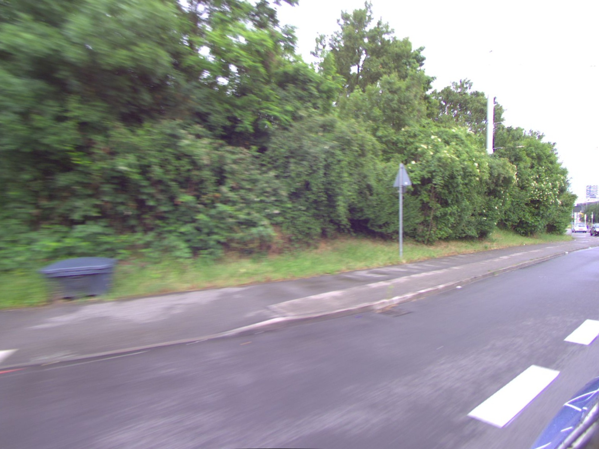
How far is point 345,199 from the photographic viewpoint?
12.2 m

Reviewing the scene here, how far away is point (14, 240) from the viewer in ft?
27.4

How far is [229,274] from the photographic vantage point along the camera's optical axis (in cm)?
833

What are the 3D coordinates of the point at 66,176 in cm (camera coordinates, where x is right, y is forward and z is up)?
(-521, 802, 104)

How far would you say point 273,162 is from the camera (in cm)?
1138

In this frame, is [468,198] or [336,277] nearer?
[336,277]

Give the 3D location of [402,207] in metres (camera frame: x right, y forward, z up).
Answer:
(3.94, 14.50, 0.64)

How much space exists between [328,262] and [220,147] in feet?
15.1

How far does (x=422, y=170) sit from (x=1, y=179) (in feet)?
43.7

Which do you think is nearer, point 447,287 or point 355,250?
point 447,287

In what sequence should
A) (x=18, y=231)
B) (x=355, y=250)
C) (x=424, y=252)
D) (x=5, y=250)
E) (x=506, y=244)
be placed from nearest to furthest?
1. (x=5, y=250)
2. (x=18, y=231)
3. (x=355, y=250)
4. (x=424, y=252)
5. (x=506, y=244)

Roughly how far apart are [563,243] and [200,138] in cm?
2527

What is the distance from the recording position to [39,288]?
626 centimetres

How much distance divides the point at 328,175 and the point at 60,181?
690 cm

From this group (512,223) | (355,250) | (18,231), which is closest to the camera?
(18,231)

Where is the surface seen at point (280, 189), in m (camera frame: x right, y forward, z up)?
(-0.54, 10.37, 0.93)

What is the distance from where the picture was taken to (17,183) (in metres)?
9.66

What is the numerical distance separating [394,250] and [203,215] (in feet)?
22.9

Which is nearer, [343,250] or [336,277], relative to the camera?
[336,277]

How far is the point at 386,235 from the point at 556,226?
82.6 feet

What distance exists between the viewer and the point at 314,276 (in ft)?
29.8

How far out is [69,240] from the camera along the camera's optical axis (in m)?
8.36

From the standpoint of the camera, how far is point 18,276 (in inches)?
266
